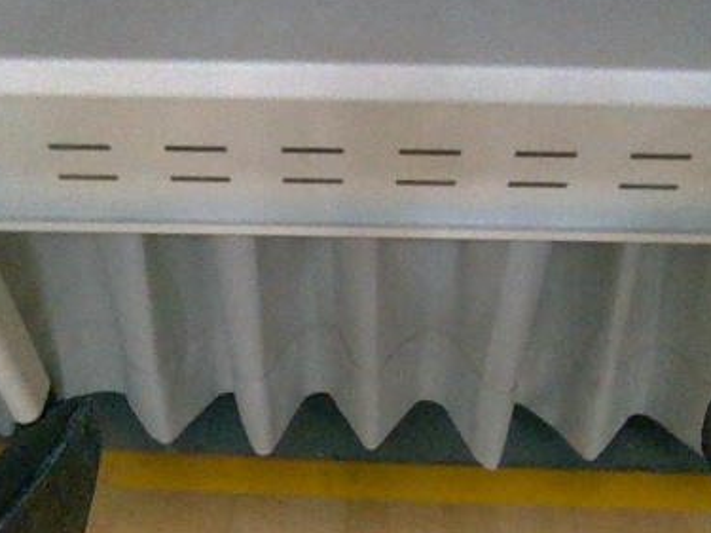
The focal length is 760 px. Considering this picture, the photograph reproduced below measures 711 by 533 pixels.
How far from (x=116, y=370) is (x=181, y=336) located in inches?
3.15

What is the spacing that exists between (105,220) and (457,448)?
0.47 m

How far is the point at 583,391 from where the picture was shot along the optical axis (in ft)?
2.53

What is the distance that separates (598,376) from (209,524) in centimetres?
40.5

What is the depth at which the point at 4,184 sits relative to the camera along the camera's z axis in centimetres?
54.2

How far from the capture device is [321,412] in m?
0.83

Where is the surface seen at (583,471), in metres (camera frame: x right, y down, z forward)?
(0.237, 0.214, 0.806)

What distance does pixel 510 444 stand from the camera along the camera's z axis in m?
0.82

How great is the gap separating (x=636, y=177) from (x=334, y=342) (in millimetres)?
343

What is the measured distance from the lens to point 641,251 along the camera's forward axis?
71.9cm

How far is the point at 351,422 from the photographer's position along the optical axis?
0.79 m

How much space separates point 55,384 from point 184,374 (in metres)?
0.14

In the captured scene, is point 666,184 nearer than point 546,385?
Yes

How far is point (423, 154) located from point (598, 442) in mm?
400

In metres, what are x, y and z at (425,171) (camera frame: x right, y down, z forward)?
(0.050, -0.069, 0.549)

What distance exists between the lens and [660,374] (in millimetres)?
782

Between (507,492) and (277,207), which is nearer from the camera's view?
(277,207)

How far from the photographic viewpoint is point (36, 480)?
80mm

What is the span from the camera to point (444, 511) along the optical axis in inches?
30.00

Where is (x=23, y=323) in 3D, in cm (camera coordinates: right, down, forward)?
(-30.0, 5.1, 67.2)
